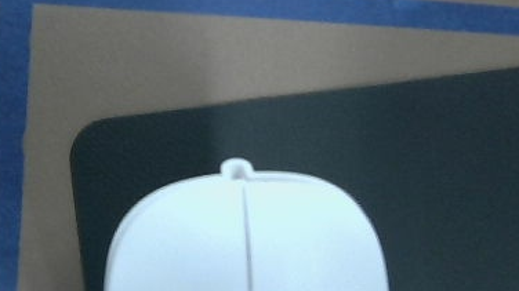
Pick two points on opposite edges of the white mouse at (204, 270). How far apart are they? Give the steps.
Real span ~ 5.4 cm
Edge pixels: (106, 270), (385, 270)
Span in the image = 385 - 106 = 279 px
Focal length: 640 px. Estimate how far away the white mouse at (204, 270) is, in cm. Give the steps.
Depth = focal length * real span / span in the image = 640 * 5.4 / 279 = 12.4 cm
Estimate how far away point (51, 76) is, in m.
0.189
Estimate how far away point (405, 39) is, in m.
0.217
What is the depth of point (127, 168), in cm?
19.6
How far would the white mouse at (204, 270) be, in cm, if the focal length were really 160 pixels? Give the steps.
Depth = focal length * real span / span in the image = 160 * 5.4 / 279 = 3.1 cm
